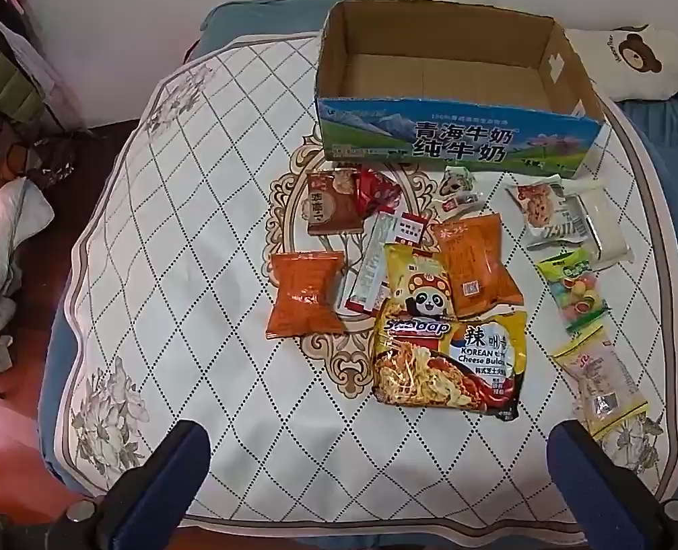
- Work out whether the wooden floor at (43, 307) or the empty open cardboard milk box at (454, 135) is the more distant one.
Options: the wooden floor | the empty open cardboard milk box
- the wooden floor
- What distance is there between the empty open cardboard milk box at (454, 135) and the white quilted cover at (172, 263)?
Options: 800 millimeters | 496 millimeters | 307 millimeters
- 496 millimeters
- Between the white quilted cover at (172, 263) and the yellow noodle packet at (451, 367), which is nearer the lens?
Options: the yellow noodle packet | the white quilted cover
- the yellow noodle packet
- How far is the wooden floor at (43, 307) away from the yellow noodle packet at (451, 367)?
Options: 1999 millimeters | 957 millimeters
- 1999 millimeters
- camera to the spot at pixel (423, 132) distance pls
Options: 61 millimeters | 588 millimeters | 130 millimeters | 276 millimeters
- 588 millimeters
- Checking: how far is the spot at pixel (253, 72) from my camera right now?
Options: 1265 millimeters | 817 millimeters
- 817 millimeters
